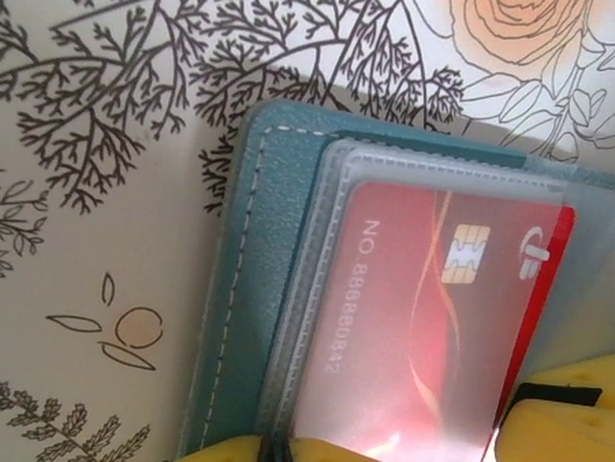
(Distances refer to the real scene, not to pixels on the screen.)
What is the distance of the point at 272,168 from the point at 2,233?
0.121ft

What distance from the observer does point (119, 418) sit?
0.272 ft

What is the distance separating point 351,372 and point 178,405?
31 mm

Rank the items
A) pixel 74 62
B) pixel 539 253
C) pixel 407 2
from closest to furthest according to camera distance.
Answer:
pixel 74 62
pixel 407 2
pixel 539 253

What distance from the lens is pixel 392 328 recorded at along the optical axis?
0.094 metres

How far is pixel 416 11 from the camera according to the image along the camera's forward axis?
0.086m

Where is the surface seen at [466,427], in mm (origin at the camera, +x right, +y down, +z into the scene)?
(33, 41, 111)

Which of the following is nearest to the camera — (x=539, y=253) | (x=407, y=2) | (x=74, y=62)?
(x=74, y=62)

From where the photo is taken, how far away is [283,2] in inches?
2.96

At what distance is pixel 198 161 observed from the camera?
7.6cm

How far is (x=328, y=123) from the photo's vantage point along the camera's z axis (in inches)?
3.13

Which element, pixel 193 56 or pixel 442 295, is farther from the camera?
pixel 442 295

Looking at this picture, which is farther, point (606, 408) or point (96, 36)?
point (606, 408)

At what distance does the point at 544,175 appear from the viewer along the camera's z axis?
0.103 meters

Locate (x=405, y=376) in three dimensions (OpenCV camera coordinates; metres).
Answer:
(0.018, 0.027, 0.099)

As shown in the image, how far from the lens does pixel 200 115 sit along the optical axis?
74mm

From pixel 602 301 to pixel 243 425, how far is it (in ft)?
0.295

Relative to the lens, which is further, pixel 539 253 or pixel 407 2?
pixel 539 253

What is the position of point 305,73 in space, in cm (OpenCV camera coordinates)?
(0.0, -2.3, 8.0)

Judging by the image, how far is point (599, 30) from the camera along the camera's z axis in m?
0.108

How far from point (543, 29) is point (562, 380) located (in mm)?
72

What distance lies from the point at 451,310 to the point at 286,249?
3.6 cm

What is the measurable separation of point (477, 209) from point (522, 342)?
0.116ft
